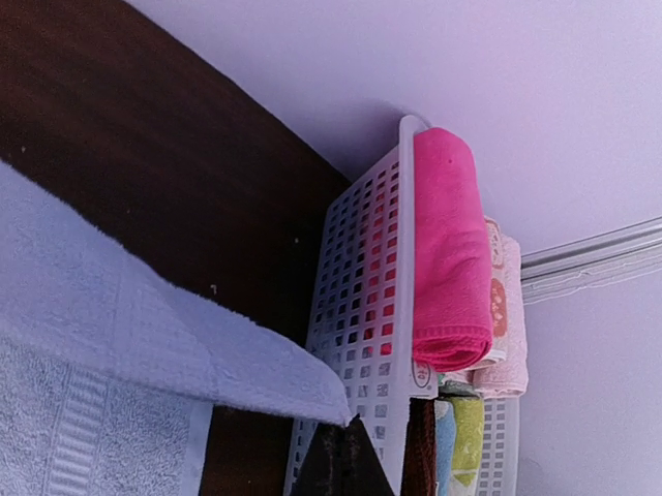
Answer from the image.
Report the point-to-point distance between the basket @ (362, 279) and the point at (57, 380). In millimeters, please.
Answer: ~176 mm
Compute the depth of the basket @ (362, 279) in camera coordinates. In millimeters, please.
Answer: ~211 mm
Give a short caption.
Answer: A white plastic basket of rolled towels sits by a wall, with a light blue towel beside it.
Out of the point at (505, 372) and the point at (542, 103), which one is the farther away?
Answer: the point at (505, 372)
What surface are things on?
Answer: A dark brown wooden surface
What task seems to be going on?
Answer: Handling or putting away towels
